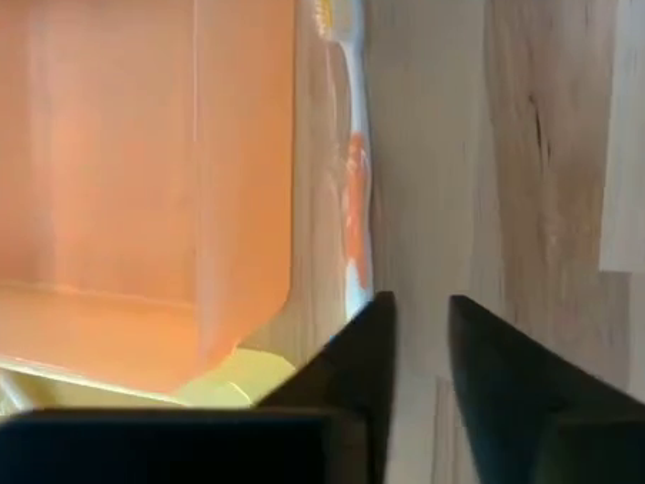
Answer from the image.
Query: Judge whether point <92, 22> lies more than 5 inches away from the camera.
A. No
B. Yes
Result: B. Yes
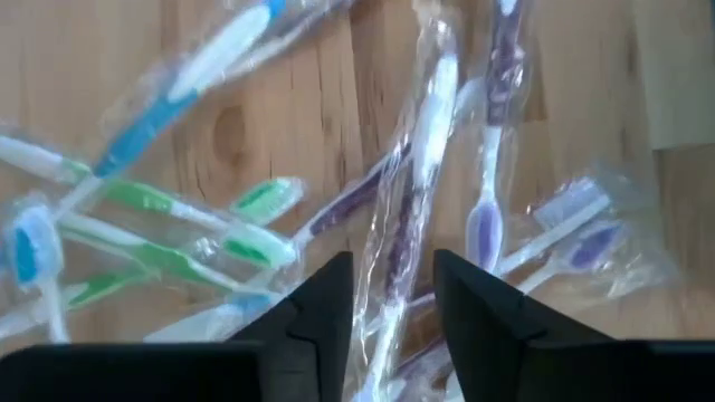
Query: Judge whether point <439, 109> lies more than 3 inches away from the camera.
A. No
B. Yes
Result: B. Yes
